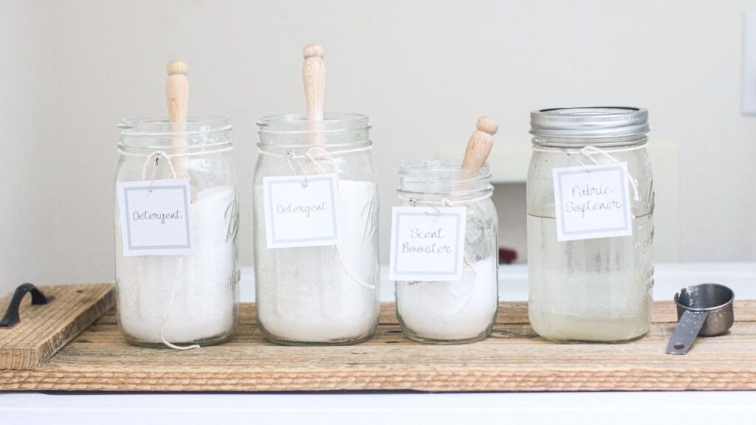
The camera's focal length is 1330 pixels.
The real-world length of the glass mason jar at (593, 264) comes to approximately 7 inches.
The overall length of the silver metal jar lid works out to 3 inches.
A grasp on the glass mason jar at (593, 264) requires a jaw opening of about 4 inches.
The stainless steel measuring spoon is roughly 2 inches across.
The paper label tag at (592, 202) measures 2 inches across.
